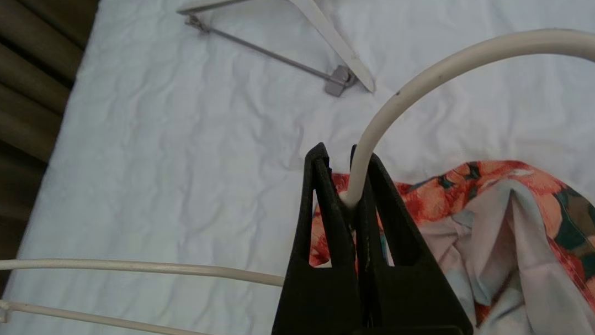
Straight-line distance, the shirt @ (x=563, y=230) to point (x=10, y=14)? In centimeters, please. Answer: 152.6 cm
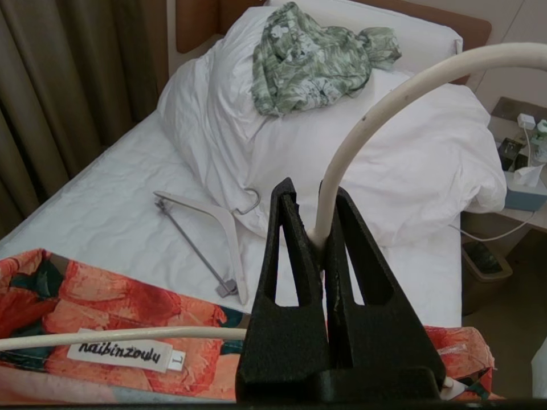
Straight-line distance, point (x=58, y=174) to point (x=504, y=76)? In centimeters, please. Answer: 196.5 cm
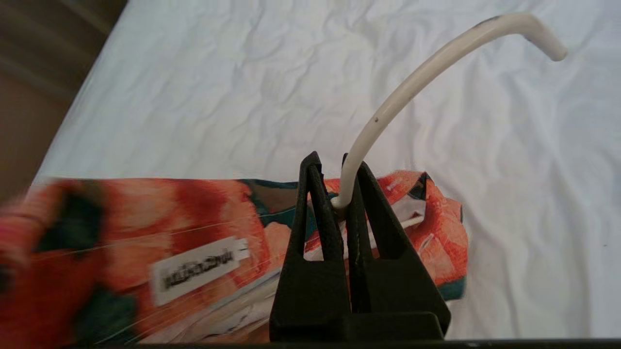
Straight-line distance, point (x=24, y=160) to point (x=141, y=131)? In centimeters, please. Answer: 104.9 cm
